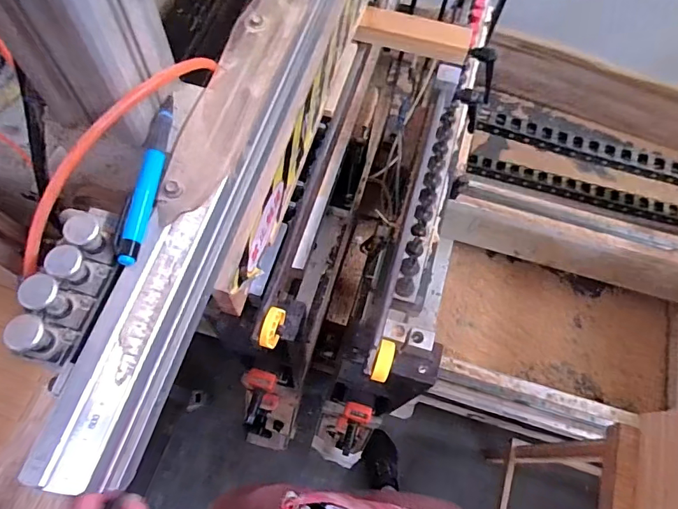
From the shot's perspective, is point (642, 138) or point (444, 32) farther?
point (642, 138)

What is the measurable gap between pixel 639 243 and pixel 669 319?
12.41 inches

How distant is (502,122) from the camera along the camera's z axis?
1.419m

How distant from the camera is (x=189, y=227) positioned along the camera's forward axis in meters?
0.304

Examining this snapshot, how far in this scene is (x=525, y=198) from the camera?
4.647ft

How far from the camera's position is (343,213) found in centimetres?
105.3

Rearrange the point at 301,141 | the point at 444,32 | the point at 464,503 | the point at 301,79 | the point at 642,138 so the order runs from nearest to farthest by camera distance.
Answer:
the point at 301,79 → the point at 301,141 → the point at 444,32 → the point at 464,503 → the point at 642,138

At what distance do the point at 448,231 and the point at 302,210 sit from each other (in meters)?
0.982

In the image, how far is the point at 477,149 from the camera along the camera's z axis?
1866mm

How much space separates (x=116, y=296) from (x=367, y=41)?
1.912 ft

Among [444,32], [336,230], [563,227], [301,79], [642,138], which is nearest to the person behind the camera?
[301,79]

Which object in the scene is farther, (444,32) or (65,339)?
(444,32)

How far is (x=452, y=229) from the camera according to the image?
1.493 m

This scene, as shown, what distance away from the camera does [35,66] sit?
282 mm

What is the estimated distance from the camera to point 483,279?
62.56 inches

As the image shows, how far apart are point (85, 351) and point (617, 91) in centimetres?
208.4

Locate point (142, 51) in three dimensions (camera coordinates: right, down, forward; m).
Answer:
(-0.123, -0.126, 0.290)

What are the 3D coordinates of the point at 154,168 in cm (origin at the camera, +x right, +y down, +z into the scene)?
(-12.1, -5.6, 30.1)

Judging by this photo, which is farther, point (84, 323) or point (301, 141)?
point (301, 141)

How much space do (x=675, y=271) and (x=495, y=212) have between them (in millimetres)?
521

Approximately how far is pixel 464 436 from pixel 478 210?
67.2 cm

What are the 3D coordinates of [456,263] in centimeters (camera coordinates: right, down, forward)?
(39.8, 3.2, 160.0)

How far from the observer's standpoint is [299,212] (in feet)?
1.940
